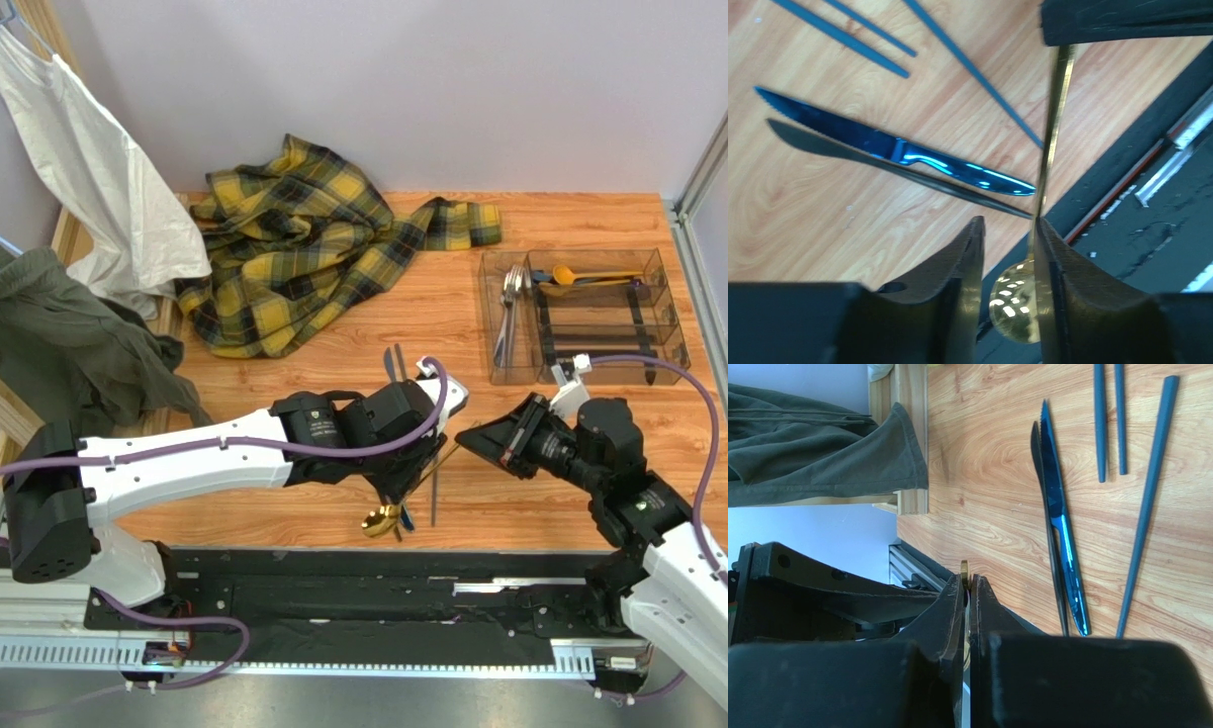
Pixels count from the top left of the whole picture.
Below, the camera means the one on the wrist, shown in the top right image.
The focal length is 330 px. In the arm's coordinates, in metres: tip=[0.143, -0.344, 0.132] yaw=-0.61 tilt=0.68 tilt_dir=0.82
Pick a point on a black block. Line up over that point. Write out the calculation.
Black block: at (1177, 18)
Going straight down, the gripper lands at: (993, 178)
Error right in the image ≈ 0.039 m
Error up in the image ≈ 0.075 m
Image right, in the arm's axes = (cos(yaw), sin(yaw)) = (cos(-0.61), sin(-0.61)) = (0.820, -0.573)
Image up, in the arm's axes = (-sin(yaw), cos(yaw)) = (0.573, 0.820)
Move = error right × image right + error up × image up = 0.039 × (0.820, -0.573) + 0.075 × (0.573, 0.820) = (0.075, 0.039) m
Goal = tip + move = (0.143, -0.344) + (0.075, 0.039) = (0.218, -0.305) m
Distance to move = √(0.075² + 0.039²) = 0.085 m
Already lined up (within 0.02 m)? 0.085 ≥ 0.02, so no
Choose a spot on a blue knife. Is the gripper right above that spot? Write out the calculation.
Blue knife: at (910, 156)
Going straight down, the gripper lands at: (993, 178)
Error right in the image ≈ -0.064 m
Error up in the image ≈ 0.019 m
Image right, in the arm's axes = (cos(yaw), sin(yaw)) = (cos(-0.61), sin(-0.61)) = (0.820, -0.573)
Image up, in the arm's axes = (-sin(yaw), cos(yaw)) = (0.573, 0.820)
Move = error right × image right + error up × image up = -0.064 × (0.820, -0.573) + 0.019 × (0.573, 0.820) = (-0.042, 0.052) m
Goal = tip + move = (0.143, -0.344) + (-0.042, 0.052) = (0.101, -0.292) m
Distance to move = √((-0.042)² + 0.052²) = 0.067 m
Lined up (within 0.02 m)? 0.067 ≥ 0.02, so no
